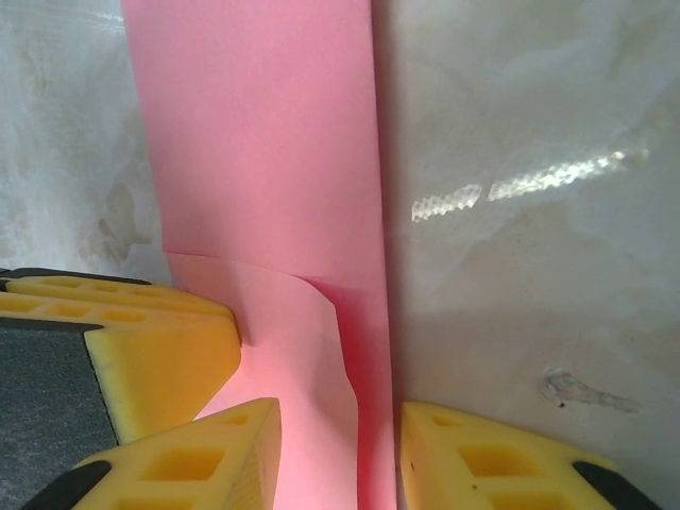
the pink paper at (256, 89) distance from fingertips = 0.08 meters.
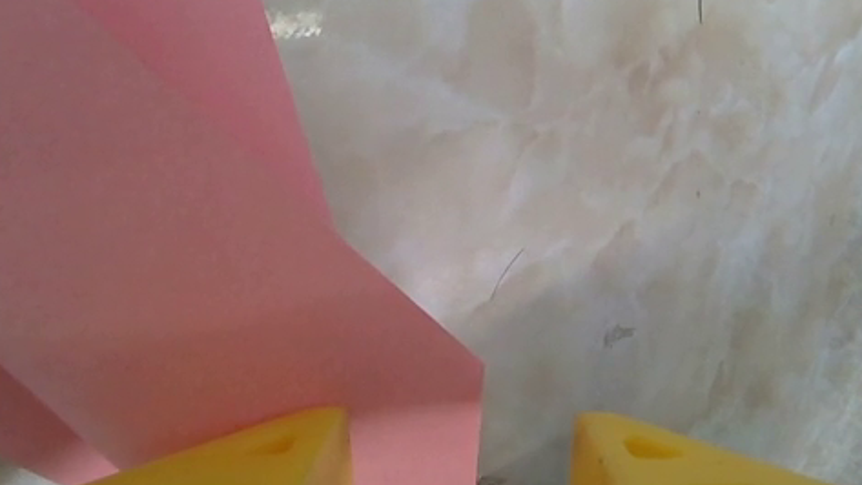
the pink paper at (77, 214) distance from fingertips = 0.05 meters.
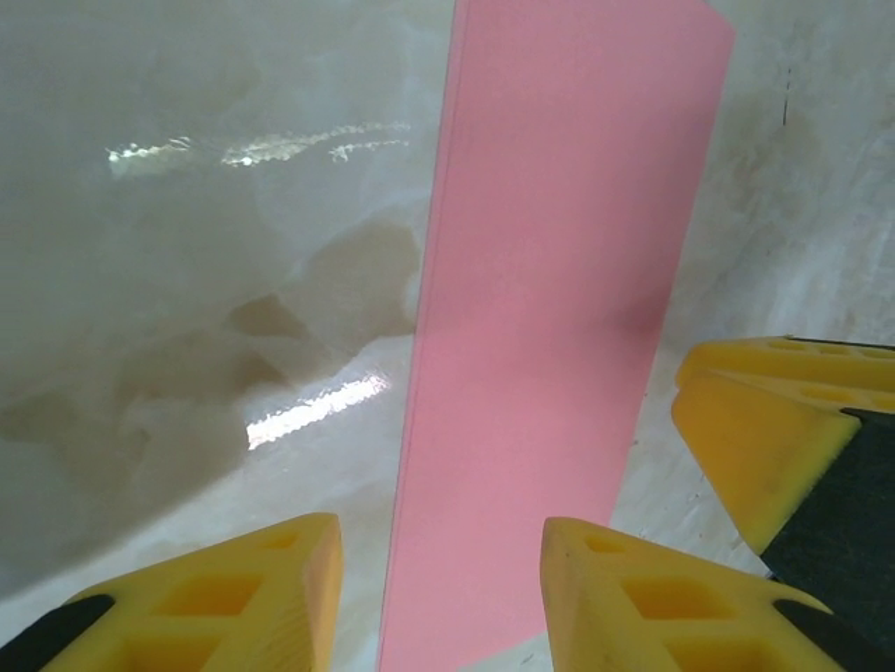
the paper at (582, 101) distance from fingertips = 0.10 meters.
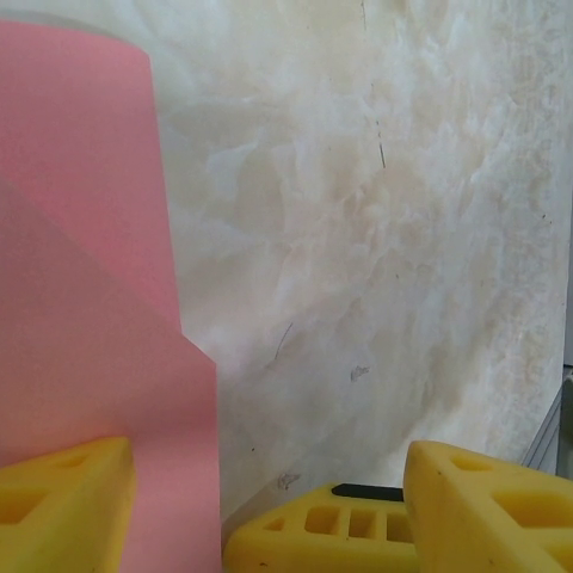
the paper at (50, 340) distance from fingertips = 0.05 meters.
